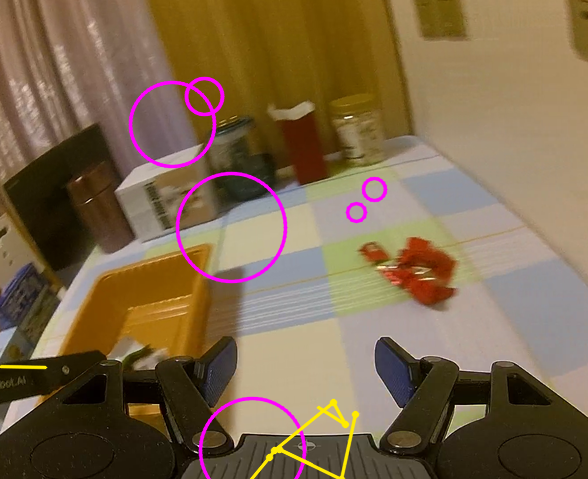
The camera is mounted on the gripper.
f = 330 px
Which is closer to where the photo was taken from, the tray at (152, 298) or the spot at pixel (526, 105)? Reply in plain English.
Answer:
In the depth comparison of the tray at (152, 298) and the spot at pixel (526, 105), the closer one is the spot at pixel (526, 105).
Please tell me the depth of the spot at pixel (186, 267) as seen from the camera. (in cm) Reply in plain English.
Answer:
From the lens, the spot at pixel (186, 267) is about 47 cm away.
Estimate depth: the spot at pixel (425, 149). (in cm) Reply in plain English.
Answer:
From the lens, the spot at pixel (425, 149) is about 68 cm away.
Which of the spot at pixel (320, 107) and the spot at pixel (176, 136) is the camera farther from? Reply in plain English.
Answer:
Between the spot at pixel (320, 107) and the spot at pixel (176, 136), the more distant from the lens is the spot at pixel (176, 136).
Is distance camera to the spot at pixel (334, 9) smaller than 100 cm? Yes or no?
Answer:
Yes.
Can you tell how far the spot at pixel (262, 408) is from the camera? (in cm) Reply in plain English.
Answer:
From where the picture was taken, the spot at pixel (262, 408) is about 29 cm away.
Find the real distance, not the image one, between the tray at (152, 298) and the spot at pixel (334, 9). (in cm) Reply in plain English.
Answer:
Straight-line distance, the tray at (152, 298) to the spot at pixel (334, 9): 69 cm.
